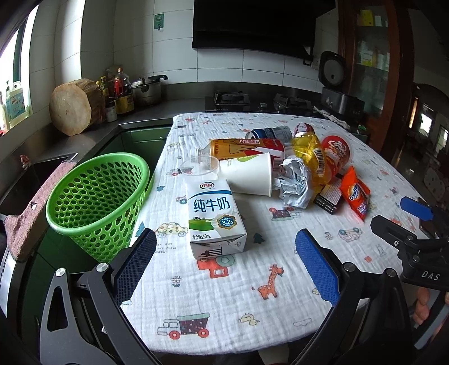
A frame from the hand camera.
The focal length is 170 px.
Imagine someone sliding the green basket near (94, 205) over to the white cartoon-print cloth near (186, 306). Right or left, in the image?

right

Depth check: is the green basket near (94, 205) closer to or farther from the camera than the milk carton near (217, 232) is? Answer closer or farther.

farther

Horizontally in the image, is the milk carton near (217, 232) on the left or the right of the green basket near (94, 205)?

right

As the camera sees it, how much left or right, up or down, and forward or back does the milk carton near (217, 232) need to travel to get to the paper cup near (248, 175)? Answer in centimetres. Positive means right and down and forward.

[4.3, -6.4, 7.7]

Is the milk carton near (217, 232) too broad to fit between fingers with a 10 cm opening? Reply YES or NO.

NO.

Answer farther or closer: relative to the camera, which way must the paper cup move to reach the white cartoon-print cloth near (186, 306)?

closer

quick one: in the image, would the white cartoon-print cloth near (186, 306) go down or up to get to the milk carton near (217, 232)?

up

